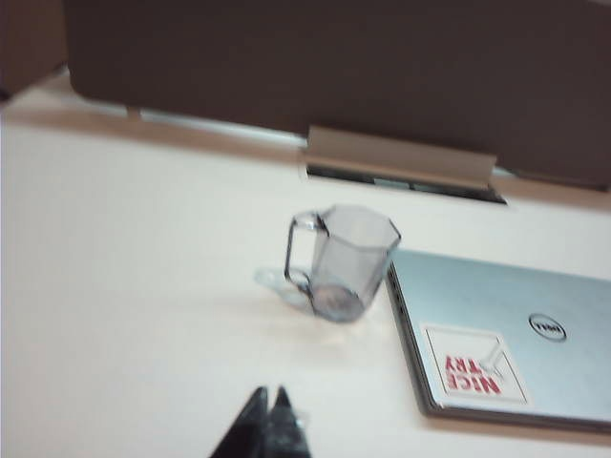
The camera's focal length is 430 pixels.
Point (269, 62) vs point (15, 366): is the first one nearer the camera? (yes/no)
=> no
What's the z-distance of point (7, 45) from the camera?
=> 88.4 cm
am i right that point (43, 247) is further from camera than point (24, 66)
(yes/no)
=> no
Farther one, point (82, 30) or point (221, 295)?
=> point (82, 30)
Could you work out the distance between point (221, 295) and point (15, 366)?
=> 18.0 cm
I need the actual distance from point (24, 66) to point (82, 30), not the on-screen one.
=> 30.5 cm
